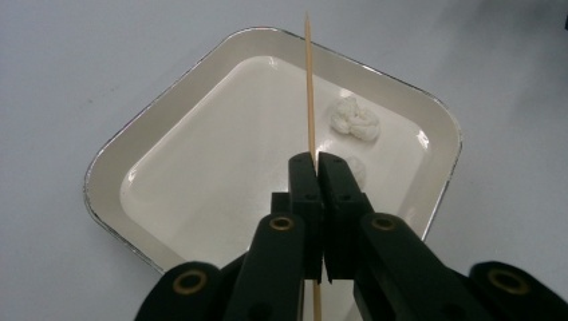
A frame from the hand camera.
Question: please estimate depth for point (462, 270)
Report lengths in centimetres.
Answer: Approx. 13.5 centimetres

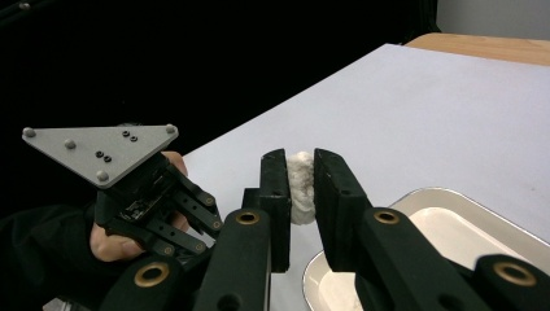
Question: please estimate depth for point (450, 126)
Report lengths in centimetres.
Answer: Approx. 31.5 centimetres

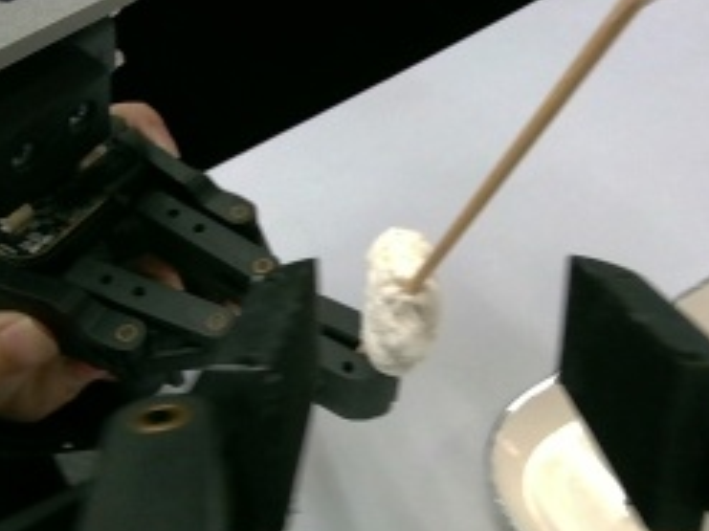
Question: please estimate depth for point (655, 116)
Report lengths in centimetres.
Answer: Approx. 31.9 centimetres

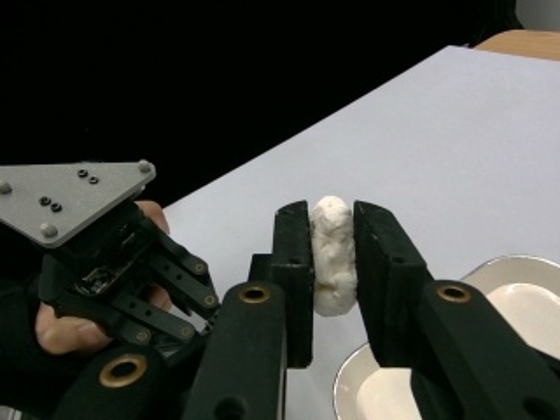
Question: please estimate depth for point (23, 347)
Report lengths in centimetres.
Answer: Approx. 25.4 centimetres

